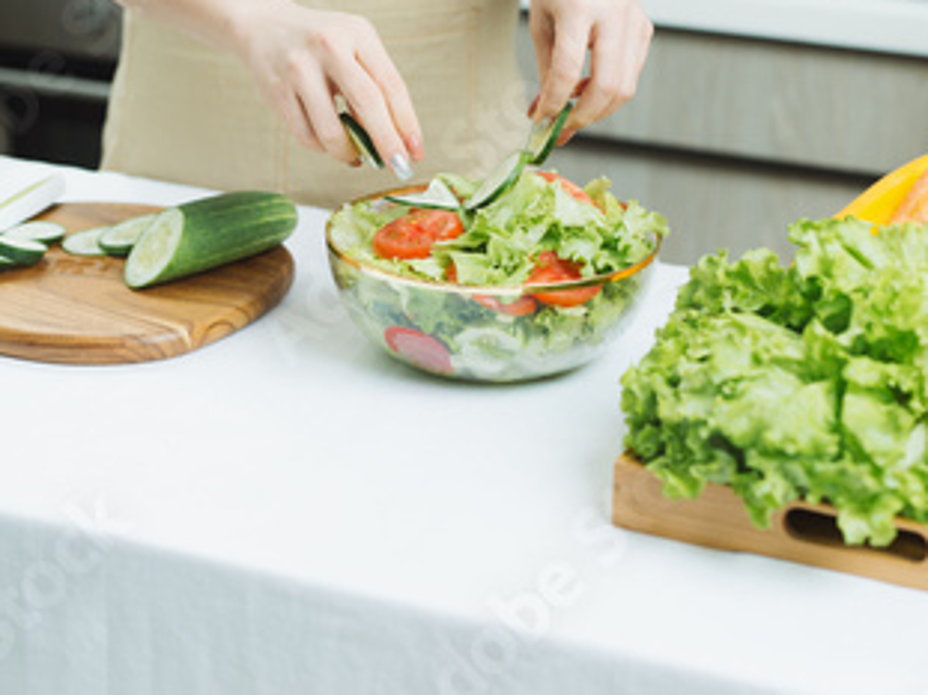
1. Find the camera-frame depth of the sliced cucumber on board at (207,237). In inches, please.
69.3 in or so.
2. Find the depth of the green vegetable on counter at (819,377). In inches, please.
57.5 in or so.
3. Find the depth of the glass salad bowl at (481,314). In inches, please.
63.0 in or so.
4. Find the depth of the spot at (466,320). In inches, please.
63.3 in or so.
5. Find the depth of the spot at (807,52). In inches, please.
102.6 in or so.
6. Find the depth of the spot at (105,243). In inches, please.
71.0 in or so.
